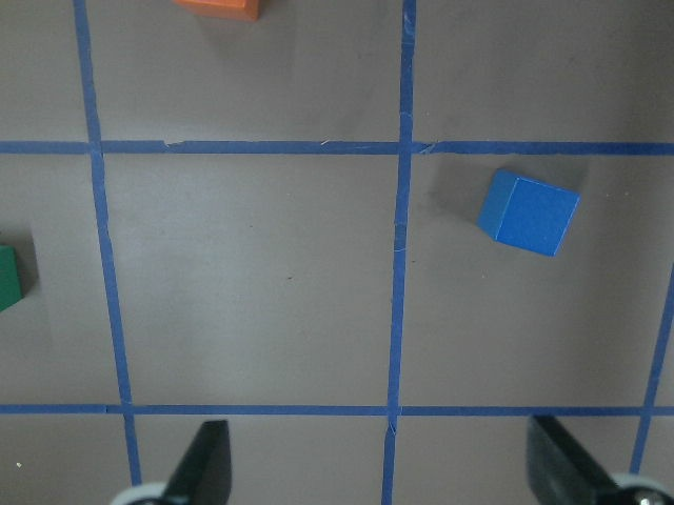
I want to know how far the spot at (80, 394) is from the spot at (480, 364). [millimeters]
Approx. 366 mm
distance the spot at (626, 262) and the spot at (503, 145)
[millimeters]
Approx. 149 mm
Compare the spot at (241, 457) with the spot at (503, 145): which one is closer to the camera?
The spot at (503, 145)
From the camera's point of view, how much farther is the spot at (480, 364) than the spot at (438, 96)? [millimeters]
Approx. 64 mm
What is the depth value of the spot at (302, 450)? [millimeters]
Approx. 466 mm
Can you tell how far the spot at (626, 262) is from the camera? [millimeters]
Approx. 413 mm
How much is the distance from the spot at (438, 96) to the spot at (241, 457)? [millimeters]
Approx. 370 mm
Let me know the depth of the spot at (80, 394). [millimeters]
Approx. 449 mm
